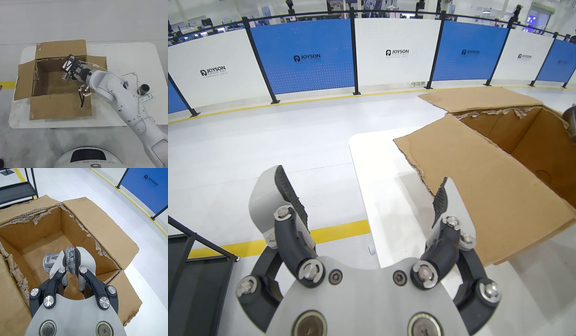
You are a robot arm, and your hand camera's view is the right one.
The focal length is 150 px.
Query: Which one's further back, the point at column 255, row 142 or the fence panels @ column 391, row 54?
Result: the fence panels @ column 391, row 54
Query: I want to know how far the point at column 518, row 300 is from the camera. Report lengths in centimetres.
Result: around 20.4 cm
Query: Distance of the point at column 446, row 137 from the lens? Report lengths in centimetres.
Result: around 24.9 cm
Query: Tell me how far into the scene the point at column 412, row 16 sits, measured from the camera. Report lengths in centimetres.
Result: around 220.1 cm
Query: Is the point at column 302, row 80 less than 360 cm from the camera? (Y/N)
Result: Y
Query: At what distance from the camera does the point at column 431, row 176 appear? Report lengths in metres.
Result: around 0.198 m
